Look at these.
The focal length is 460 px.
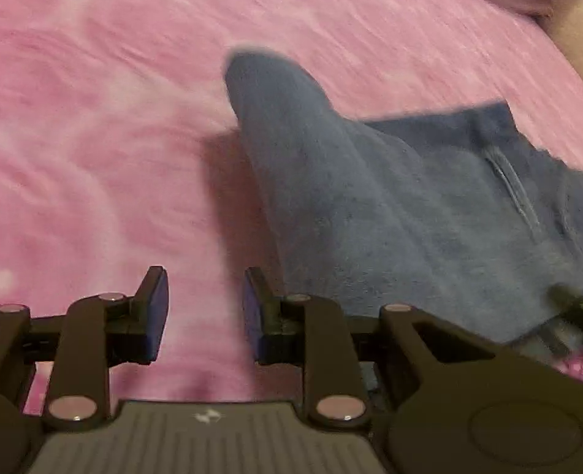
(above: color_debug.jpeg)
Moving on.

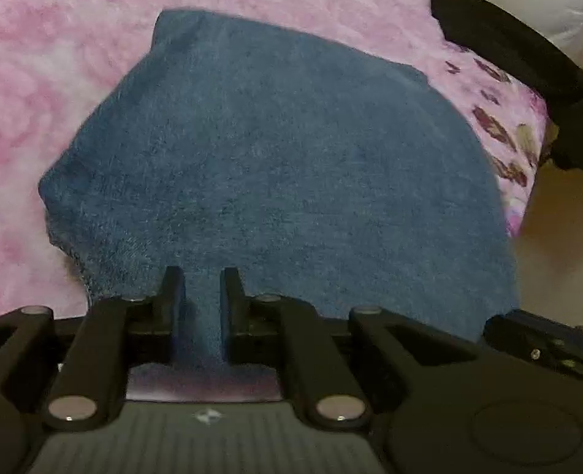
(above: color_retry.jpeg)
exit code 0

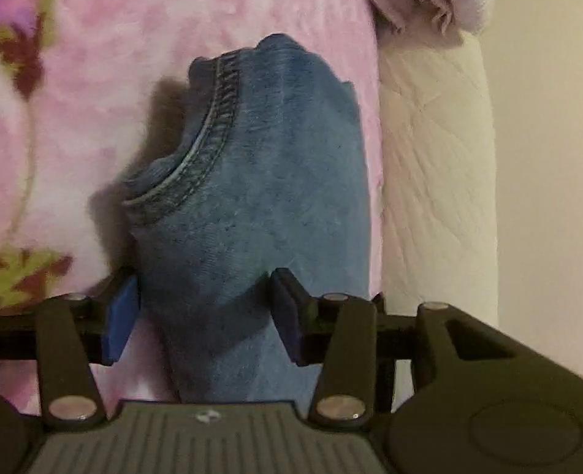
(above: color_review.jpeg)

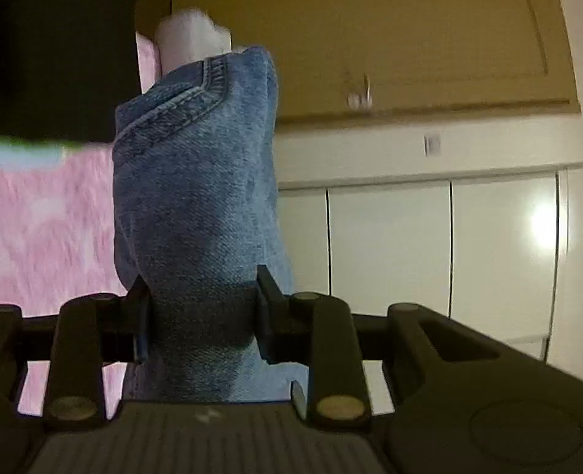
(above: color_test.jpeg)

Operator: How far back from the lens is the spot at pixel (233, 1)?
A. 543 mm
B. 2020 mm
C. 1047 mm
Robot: B. 2020 mm
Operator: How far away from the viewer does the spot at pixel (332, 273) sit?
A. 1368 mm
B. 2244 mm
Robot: B. 2244 mm
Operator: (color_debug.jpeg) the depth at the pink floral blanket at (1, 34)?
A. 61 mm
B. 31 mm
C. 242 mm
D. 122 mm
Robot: C. 242 mm
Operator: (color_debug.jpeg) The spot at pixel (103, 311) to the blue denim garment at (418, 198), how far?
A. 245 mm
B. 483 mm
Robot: A. 245 mm
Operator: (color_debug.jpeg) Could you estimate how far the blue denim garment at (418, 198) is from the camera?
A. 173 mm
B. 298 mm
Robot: B. 298 mm
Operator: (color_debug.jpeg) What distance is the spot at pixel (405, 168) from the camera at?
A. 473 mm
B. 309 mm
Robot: B. 309 mm
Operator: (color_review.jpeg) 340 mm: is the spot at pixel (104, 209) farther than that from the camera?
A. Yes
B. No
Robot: B. No
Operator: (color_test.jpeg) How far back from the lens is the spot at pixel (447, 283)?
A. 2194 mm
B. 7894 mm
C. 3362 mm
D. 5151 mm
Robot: A. 2194 mm
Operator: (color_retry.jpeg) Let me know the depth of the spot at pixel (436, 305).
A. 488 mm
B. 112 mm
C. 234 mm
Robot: C. 234 mm
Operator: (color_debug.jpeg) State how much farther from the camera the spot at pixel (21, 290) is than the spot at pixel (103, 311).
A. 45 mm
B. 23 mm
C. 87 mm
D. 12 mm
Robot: C. 87 mm
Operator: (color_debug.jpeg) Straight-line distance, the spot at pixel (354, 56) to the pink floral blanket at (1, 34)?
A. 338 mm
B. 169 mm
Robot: A. 338 mm
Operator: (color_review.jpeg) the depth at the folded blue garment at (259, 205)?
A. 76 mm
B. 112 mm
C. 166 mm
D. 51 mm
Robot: C. 166 mm
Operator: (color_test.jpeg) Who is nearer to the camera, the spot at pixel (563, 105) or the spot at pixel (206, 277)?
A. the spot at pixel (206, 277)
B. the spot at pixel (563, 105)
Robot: A. the spot at pixel (206, 277)
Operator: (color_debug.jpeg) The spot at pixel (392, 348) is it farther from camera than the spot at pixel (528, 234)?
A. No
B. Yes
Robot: A. No
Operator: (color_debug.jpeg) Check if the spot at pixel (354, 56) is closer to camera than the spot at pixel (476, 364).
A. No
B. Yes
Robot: A. No
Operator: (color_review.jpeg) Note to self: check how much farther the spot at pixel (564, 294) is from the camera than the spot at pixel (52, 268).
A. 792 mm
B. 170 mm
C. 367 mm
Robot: A. 792 mm
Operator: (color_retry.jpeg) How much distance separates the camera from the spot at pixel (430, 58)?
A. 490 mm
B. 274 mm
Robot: A. 490 mm
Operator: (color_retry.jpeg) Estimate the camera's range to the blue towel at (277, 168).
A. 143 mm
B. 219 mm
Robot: B. 219 mm
